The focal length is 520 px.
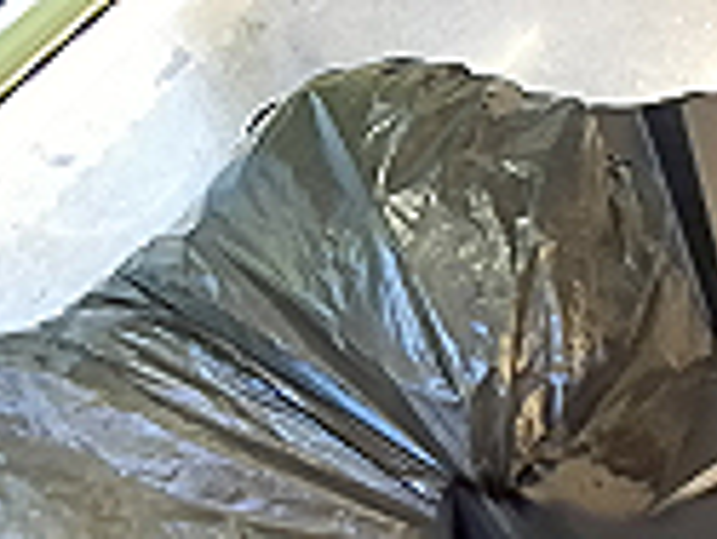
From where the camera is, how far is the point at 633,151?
0.485 m

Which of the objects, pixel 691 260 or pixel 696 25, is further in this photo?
pixel 696 25

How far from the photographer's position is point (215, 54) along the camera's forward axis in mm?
742

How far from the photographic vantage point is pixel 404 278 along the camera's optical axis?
0.138 metres

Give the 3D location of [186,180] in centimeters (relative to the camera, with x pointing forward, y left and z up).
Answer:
(73.3, 23.7, 12.3)

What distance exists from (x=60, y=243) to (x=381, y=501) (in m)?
0.709

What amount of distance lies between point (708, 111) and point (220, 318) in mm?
551

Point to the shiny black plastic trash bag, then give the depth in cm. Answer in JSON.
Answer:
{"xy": [375, 260], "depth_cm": 14.3}

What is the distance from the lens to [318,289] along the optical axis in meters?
0.147

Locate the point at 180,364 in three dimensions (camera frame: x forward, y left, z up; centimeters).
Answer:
(14.8, 4.9, -2.6)

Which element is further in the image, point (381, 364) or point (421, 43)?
point (421, 43)

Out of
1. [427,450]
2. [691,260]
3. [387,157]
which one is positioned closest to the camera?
[427,450]

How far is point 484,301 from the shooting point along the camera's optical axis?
0.133 meters

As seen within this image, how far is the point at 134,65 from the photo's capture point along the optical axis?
74.1cm

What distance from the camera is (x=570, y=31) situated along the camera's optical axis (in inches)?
31.40

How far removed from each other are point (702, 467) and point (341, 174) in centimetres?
28.5

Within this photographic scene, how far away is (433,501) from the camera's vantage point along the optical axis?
0.406ft

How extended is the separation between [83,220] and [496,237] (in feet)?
2.283
